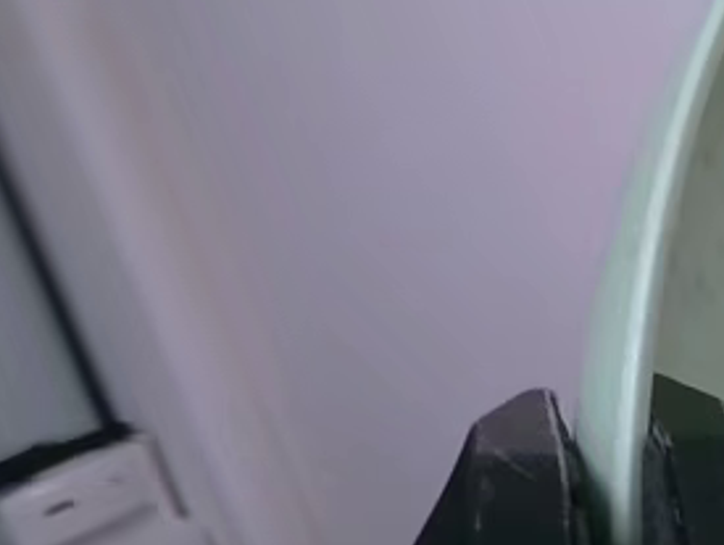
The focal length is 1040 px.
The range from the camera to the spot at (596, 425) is 3.0 in.
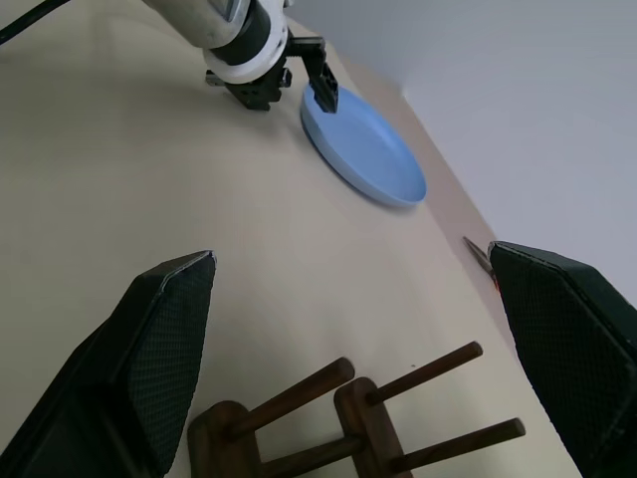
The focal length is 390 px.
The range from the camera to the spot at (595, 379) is 2.5 in.
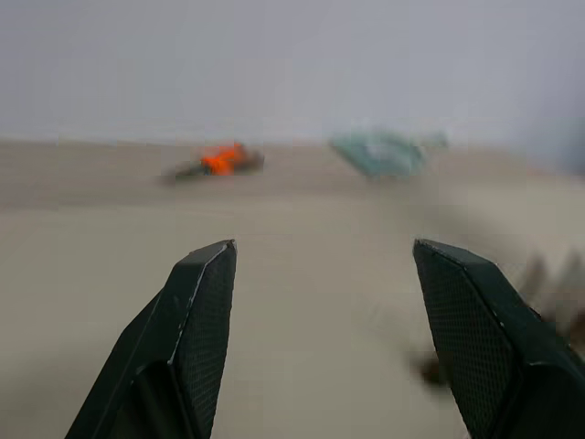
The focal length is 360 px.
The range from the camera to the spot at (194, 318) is 2.7 in.
